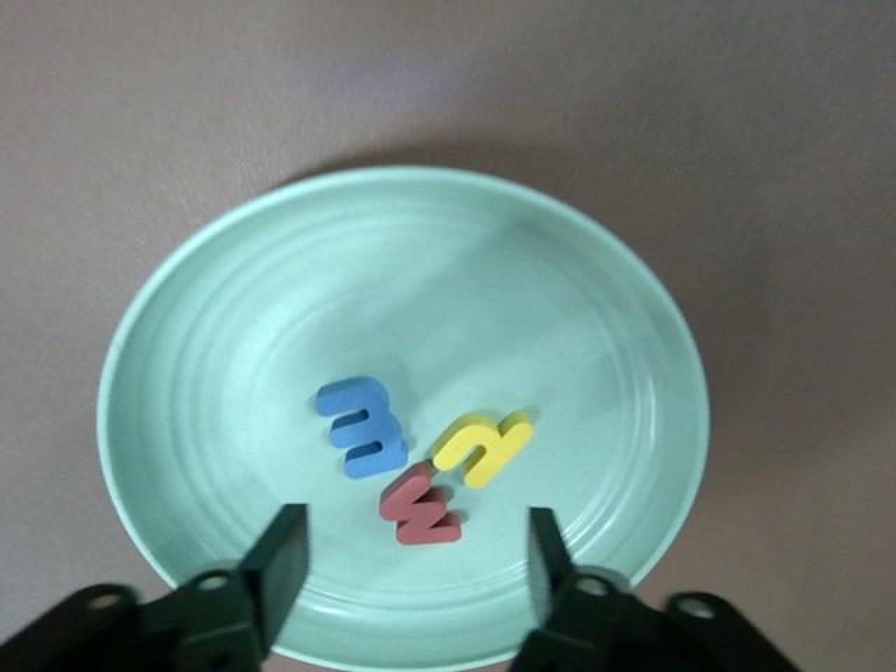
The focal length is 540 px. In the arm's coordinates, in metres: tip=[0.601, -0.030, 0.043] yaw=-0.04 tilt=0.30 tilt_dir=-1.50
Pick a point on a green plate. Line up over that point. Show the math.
Green plate: at (458, 287)
Spot straight below the gripper: (420, 469)
Error right in the picture ≈ 0.014 m
Error up in the picture ≈ 0.069 m
Picture right, in the arm's axes = (cos(yaw), sin(yaw)) = (cos(-0.04), sin(-0.04)) = (0.999, -0.040)
Picture up, in the arm's axes = (-sin(yaw), cos(yaw)) = (0.040, 0.999)
Move = error right · picture right + error up · picture up = 0.014 · (0.999, -0.040) + 0.069 · (0.040, 0.999) = (0.017, 0.068) m
Target = tip + move = (0.601, -0.030) + (0.017, 0.068) = (0.618, 0.038) m
Distance to move = √(0.017² + 0.068²) = 0.070 m
Lined up already (within 0.02 m)? 0.070 ≥ 0.02, so no
